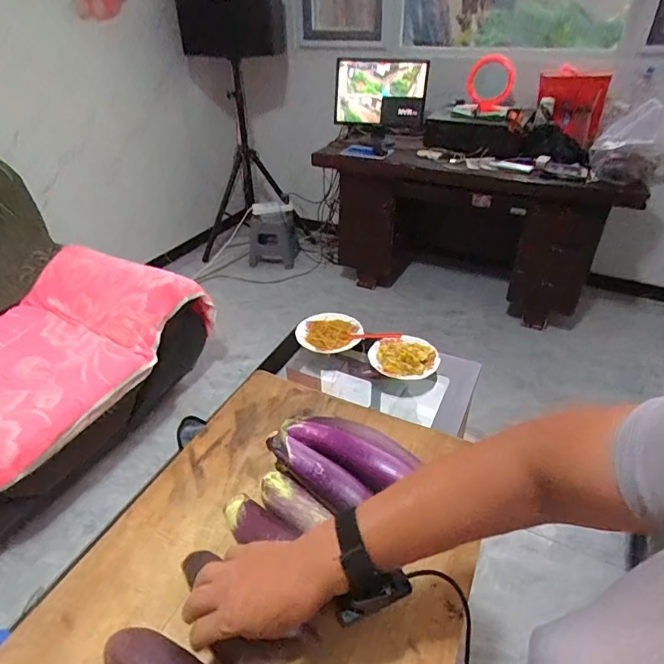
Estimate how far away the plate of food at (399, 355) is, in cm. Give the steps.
Edge pixels: (367, 357), (440, 357)
Actual span ≈ 21.1 cm
Apparent span = 440 − 367 = 73 px
Focal length ≈ 460 px
Depth = focal length × actual span / apparent span = 460 × 21.1 / 73 = 133.0 cm
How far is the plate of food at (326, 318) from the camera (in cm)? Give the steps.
Edge pixels: (294, 332), (363, 332)
Actual span ≈ 21.7 cm
Apparent span = 363 − 294 = 69 px
Depth = focal length × actual span / apparent span = 460 × 21.7 / 69 = 144.7 cm
